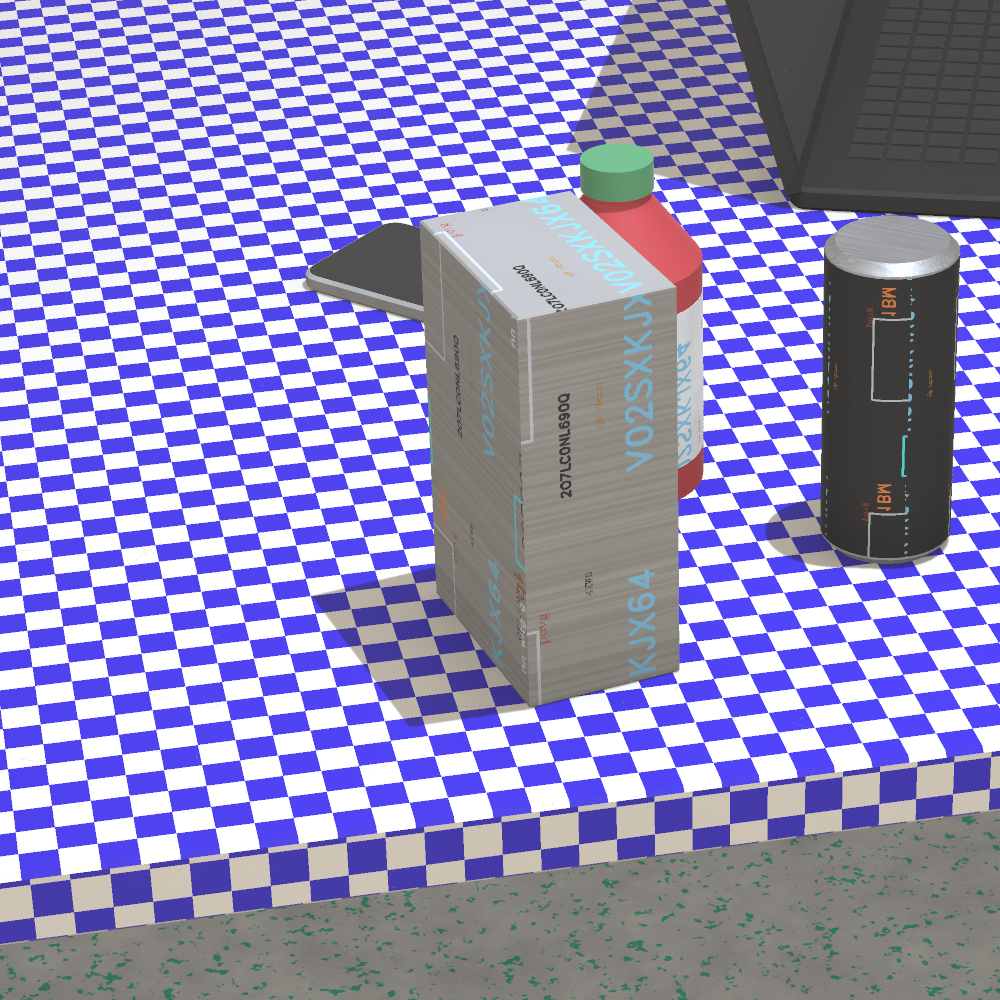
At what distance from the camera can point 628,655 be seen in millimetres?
1340

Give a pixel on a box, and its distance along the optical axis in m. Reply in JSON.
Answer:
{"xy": [553, 444], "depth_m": 1.284}

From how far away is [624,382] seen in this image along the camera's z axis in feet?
4.213

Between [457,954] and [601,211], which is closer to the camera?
[601,211]

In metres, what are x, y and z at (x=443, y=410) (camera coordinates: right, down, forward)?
(-0.022, -0.035, 1.353)

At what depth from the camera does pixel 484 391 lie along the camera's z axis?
1304 mm

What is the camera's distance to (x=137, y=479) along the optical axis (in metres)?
1.504

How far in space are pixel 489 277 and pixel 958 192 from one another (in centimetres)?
48.9

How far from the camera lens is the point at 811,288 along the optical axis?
64.94 inches

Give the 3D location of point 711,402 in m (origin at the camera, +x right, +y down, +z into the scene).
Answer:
(0.093, -0.043, 1.551)

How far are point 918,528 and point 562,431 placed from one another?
0.197 metres

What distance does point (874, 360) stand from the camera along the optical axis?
137.4cm

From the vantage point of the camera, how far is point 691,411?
4.793ft

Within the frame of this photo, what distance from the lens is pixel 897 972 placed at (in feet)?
8.709

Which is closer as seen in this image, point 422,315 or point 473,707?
point 473,707

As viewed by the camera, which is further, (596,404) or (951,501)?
(951,501)

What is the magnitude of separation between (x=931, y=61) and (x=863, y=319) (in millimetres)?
527

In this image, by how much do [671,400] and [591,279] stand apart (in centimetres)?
5.5
